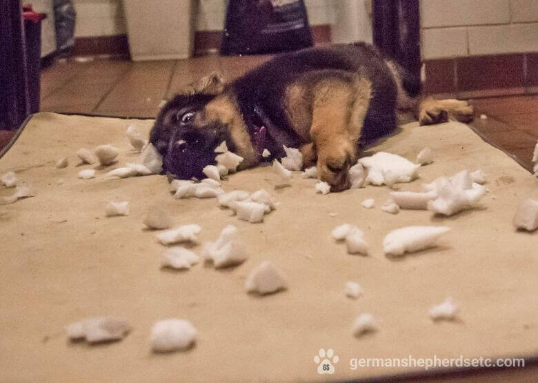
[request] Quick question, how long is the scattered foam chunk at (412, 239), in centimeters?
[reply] 8 centimeters
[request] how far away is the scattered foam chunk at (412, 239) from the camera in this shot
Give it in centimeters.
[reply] 109 centimeters
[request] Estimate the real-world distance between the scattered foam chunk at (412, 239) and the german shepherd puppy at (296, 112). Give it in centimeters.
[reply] 47 centimeters
